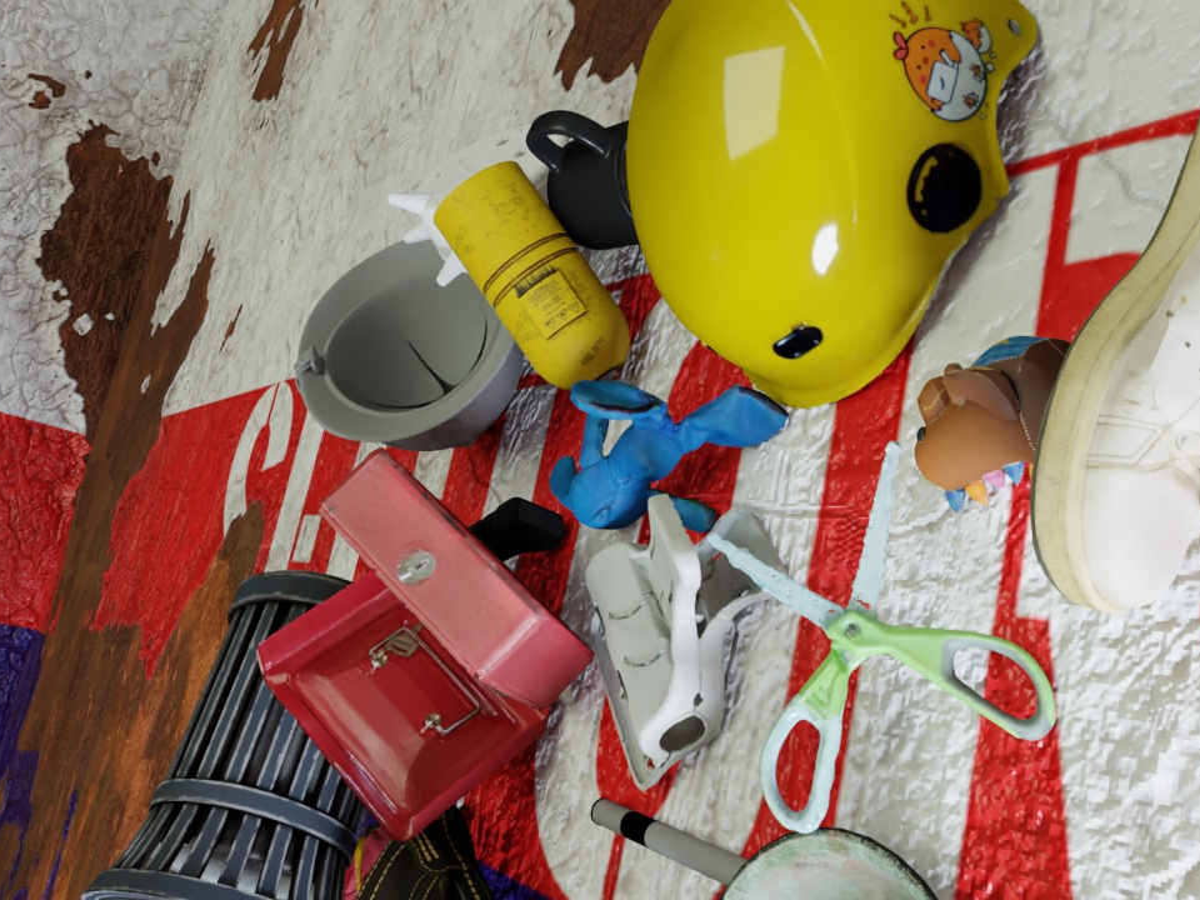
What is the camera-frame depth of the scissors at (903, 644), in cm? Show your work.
Edge pixels: (888, 444), (1036, 741)
Physical size across the line of sight ≈ 14.0 cm
Size in pixels = √((1036 - 888)² + (741 - 444)²) = 332 px
Focal length ≈ 1150 px
Distance = focal length · physical size / size in pixels = 1150 · 14.0 / 332 = 48.5 cm
